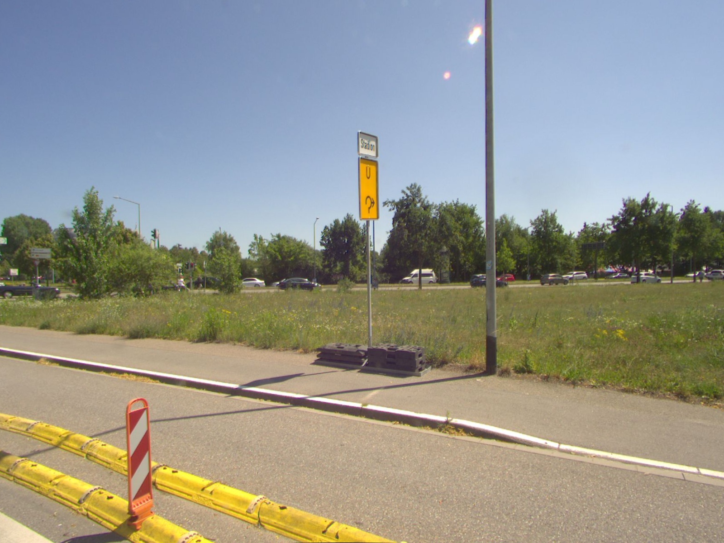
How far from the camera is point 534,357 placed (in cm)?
710

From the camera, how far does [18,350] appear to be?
9080 mm

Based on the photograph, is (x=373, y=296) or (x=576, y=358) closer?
(x=576, y=358)

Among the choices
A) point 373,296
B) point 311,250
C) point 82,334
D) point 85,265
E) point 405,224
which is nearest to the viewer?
point 82,334

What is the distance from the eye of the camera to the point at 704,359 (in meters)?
6.88

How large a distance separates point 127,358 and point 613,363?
8.22 m

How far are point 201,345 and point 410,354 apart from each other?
4961 millimetres

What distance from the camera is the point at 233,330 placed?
9.93 metres

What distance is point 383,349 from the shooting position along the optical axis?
264 inches

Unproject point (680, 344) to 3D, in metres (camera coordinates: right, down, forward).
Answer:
(5.84, 1.28, 8.43)

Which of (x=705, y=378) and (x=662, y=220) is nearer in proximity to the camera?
(x=705, y=378)

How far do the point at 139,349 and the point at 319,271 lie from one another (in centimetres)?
6703

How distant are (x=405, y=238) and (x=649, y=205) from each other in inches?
1262

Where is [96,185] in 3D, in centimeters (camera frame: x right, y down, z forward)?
(-1460, -453, 2383)

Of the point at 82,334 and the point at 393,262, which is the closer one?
the point at 82,334

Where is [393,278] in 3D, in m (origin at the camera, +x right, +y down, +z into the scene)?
(5.51, 1.21, 79.24)

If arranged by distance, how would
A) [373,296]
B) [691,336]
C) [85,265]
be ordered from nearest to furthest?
[691,336] → [85,265] → [373,296]

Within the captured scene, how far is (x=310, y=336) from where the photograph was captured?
9.33 metres

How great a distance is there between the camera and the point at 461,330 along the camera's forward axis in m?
11.1

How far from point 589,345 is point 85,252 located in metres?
26.2

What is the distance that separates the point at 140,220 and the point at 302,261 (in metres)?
26.2

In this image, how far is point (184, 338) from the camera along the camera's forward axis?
9.99 meters

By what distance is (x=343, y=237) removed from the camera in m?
68.5
